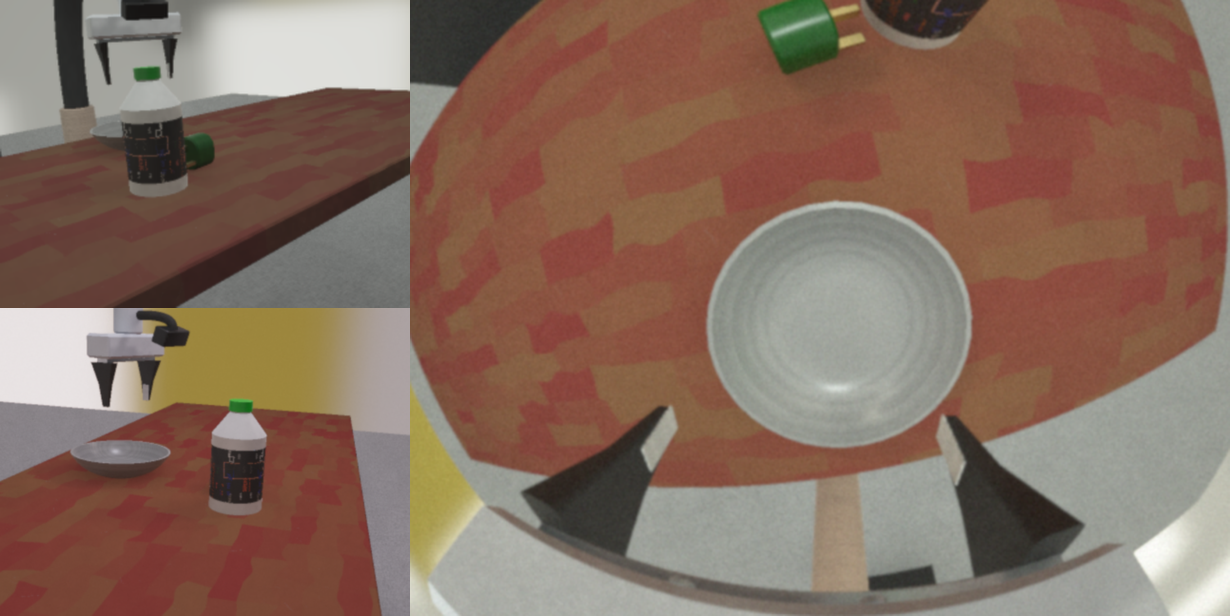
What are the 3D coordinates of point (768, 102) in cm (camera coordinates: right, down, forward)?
(-3.2, -12.4, 16.8)

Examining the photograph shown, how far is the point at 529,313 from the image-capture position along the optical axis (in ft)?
0.72

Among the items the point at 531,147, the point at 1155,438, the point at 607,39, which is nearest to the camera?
the point at 607,39

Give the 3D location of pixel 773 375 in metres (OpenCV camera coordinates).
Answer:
(-0.031, 0.045, 0.212)

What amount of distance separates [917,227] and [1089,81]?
0.20 meters

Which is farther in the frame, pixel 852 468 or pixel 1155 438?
pixel 1155 438

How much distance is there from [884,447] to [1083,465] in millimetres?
1755

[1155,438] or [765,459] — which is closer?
[765,459]

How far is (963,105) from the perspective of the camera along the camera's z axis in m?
0.16

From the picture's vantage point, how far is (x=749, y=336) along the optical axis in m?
0.20

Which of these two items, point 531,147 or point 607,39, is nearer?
point 607,39

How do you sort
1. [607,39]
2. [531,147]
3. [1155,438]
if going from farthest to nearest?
[1155,438]
[531,147]
[607,39]

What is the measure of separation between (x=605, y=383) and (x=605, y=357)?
2.8cm

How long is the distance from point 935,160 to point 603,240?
9.14 inches

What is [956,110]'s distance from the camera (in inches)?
6.50

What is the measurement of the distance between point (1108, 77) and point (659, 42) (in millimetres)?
341

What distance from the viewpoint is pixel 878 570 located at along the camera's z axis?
141.3 cm

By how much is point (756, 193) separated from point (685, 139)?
0.06 m

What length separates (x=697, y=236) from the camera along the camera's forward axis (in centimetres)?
19.6

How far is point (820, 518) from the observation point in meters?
0.50

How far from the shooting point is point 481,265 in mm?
204

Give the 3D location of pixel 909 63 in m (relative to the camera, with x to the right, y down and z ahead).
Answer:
(0.054, -0.151, 0.157)

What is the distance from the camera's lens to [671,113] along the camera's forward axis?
0.17m
